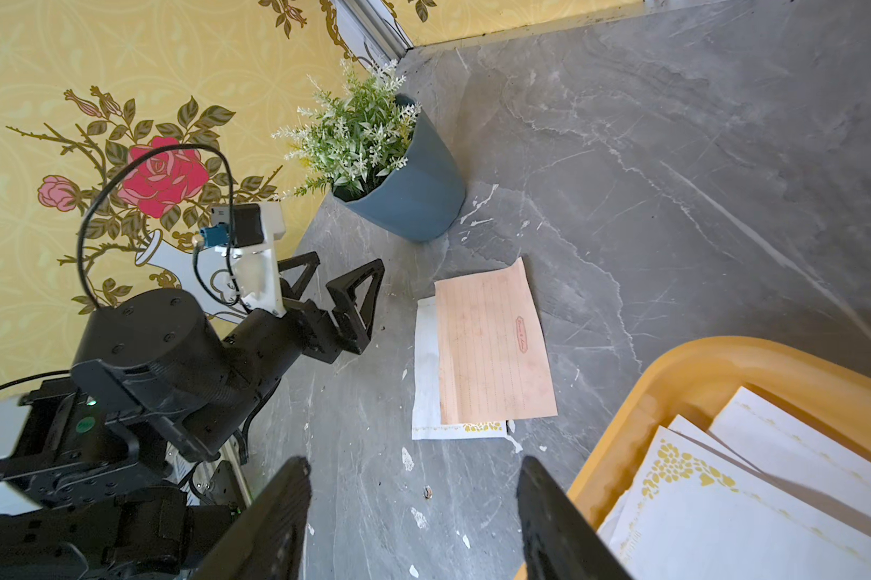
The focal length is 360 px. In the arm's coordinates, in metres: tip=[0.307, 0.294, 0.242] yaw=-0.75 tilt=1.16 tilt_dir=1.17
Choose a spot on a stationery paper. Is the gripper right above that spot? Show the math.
Stationery paper: pixel (716, 532)
Where the gripper would land: (603, 507)
Error right in the image ≈ 0.053 m
Error up in the image ≈ -0.011 m
Image right, in the arm's axes = (cos(yaw), sin(yaw)) = (cos(-0.75), sin(-0.75)) = (0.732, -0.682)
Image up, in the arm's axes = (-sin(yaw), cos(yaw)) = (0.682, 0.732)
Move = error right × image right + error up × image up = 0.053 × (0.732, -0.682) + (-0.011) × (0.682, 0.732) = (0.031, -0.044) m
Goal = tip + move = (0.307, 0.294) + (0.031, -0.044) = (0.338, 0.250) m
Distance to move = √(0.031² + (-0.044)²) = 0.054 m
Lined up (within 0.02 m)? 0.054 ≥ 0.02, so no
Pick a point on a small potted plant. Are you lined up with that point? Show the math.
Small potted plant: pixel (372, 151)
Where the gripper would land: (603, 507)
Error right in the image ≈ -0.102 m
Error up in the image ≈ 0.267 m
Image right, in the arm's axes = (cos(yaw), sin(yaw)) = (cos(-0.75), sin(-0.75)) = (0.732, -0.682)
Image up, in the arm's axes = (-sin(yaw), cos(yaw)) = (0.682, 0.732)
Move = error right × image right + error up × image up = -0.102 × (0.732, -0.682) + 0.267 × (0.682, 0.732) = (0.107, 0.265) m
Goal = tip + move = (0.307, 0.294) + (0.107, 0.265) = (0.414, 0.559) m
Distance to move = √(0.107² + 0.265²) = 0.286 m
Lined up (within 0.02 m)? 0.286 ≥ 0.02, so no
